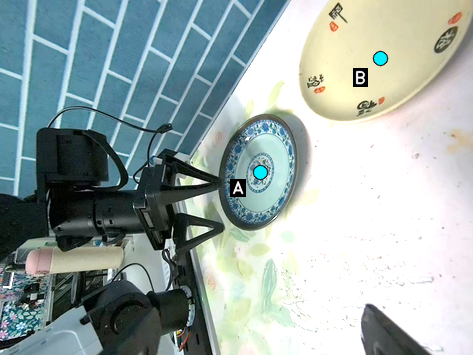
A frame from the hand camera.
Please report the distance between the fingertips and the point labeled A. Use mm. 218 millimeters.
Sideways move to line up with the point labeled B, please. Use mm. 123 millimeters right.
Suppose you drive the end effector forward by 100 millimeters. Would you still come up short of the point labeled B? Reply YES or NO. YES.
